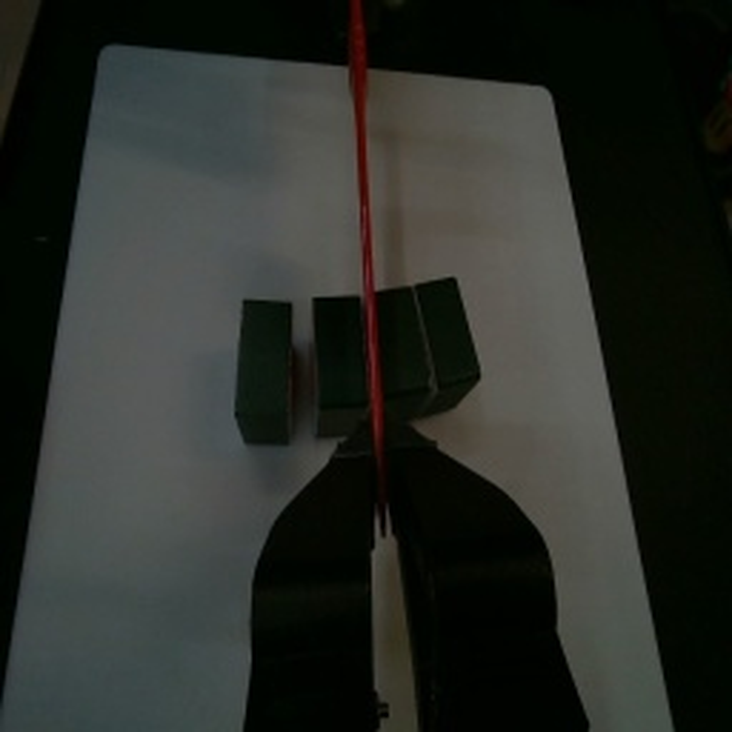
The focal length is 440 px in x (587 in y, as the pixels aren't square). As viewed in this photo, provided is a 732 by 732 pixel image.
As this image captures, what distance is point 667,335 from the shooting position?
22.8cm

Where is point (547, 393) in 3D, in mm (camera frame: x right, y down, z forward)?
(86, 9, 211)

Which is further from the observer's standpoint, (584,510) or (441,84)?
(441,84)

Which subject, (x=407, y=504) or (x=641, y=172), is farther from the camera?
(x=641, y=172)

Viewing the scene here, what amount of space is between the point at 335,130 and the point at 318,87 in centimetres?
2.6

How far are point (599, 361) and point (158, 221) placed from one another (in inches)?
8.89

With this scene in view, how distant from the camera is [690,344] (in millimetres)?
227

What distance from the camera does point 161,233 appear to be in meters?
0.216

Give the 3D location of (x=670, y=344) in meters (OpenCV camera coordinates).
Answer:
(0.157, -0.009, 0.226)

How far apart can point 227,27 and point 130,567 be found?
0.757ft

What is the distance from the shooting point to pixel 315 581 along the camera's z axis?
72 millimetres

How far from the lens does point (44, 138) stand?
22.6 centimetres

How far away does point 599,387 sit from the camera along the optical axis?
0.214 m

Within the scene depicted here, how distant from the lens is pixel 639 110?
0.278 m

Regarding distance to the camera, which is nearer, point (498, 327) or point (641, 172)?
point (498, 327)

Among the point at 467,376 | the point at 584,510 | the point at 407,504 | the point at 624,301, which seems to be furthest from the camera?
the point at 624,301

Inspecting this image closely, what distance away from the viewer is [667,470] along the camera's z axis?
20.5cm

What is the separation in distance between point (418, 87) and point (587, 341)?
14.7 centimetres

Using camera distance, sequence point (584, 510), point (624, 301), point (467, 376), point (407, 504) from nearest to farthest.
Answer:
point (407, 504) < point (467, 376) < point (584, 510) < point (624, 301)

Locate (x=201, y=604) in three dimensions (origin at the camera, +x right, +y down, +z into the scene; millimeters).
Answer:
(-64, 69, 169)

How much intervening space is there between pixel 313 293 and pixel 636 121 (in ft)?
0.730

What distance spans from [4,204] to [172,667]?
0.185 metres

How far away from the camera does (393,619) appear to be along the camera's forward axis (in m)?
0.174
